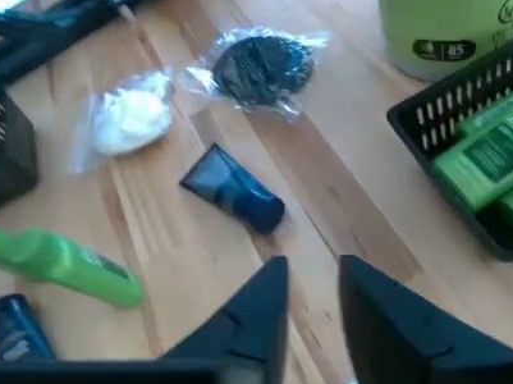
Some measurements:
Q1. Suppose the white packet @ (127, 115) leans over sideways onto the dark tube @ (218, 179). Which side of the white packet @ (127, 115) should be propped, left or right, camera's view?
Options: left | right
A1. right

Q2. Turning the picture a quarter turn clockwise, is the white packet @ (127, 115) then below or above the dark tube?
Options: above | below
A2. above

